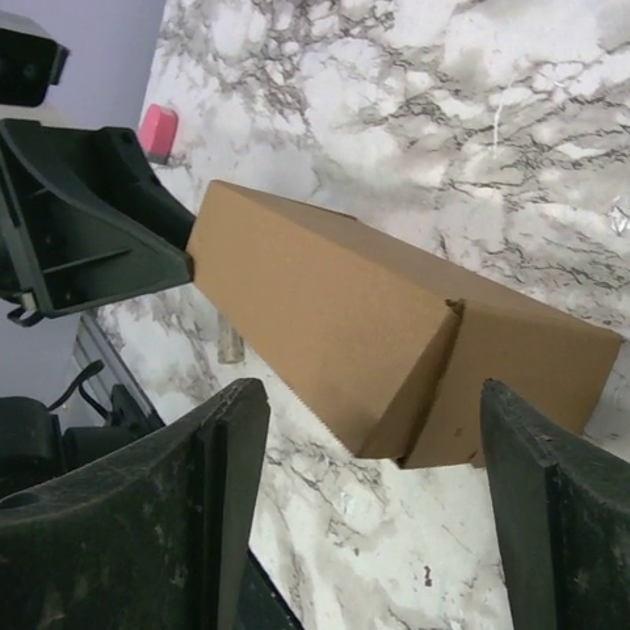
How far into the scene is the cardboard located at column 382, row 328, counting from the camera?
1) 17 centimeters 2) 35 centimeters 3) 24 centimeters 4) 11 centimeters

1

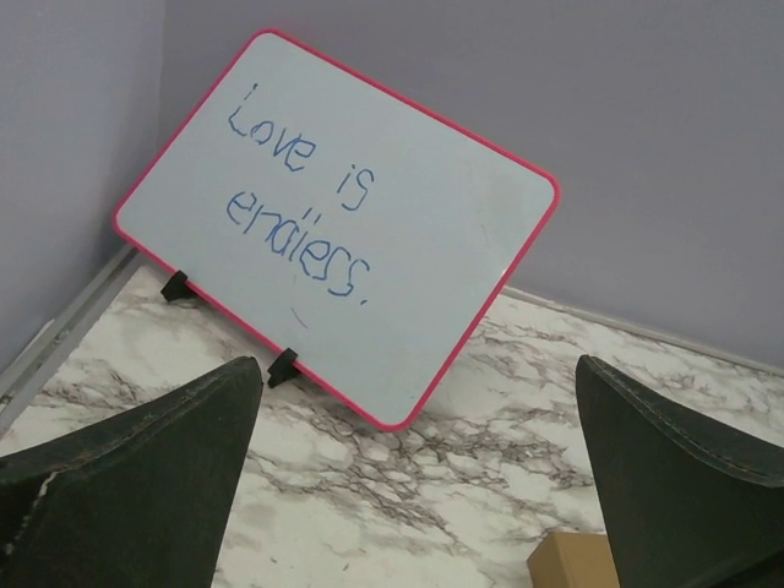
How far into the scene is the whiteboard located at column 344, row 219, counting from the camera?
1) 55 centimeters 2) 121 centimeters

1

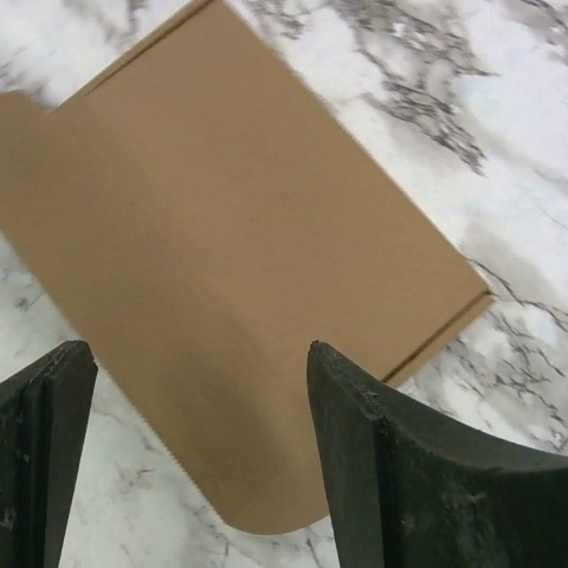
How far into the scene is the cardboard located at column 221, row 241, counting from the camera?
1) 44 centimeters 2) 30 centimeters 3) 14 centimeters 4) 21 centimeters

4

